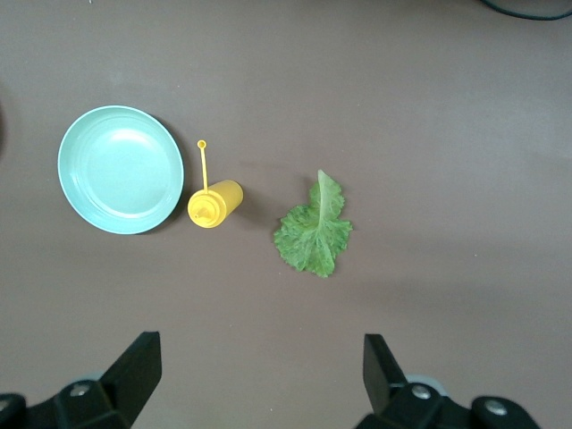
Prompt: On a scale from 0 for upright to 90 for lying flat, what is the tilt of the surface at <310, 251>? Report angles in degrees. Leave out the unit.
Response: 71

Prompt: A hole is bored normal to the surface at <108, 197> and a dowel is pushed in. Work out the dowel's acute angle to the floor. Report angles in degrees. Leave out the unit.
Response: 88

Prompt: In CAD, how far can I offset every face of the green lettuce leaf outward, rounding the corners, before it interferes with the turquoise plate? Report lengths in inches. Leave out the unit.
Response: 6

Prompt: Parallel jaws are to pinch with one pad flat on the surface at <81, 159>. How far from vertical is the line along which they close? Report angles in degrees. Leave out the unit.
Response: 21

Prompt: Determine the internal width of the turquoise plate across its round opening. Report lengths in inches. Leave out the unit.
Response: 7

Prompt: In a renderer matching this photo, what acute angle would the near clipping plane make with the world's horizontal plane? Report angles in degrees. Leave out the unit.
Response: 11

